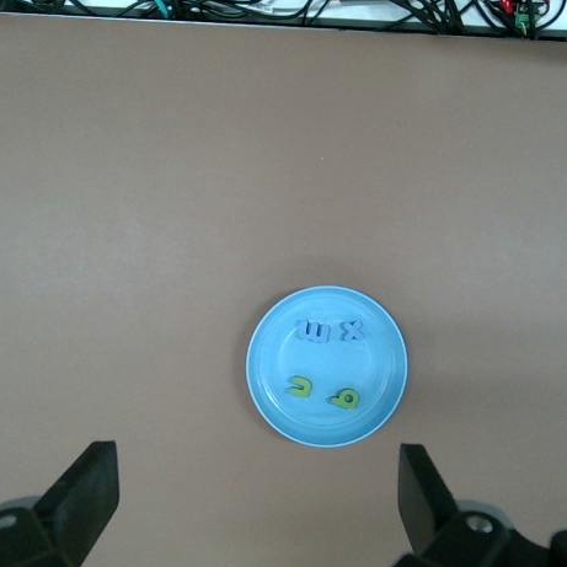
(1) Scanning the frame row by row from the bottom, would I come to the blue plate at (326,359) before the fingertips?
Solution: No
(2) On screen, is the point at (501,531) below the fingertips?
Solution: Yes
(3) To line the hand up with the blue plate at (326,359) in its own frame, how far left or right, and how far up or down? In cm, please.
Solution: Right by 5.8 cm / down by 6.4 cm
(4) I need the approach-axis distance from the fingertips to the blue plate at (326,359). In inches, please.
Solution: 17.3 in
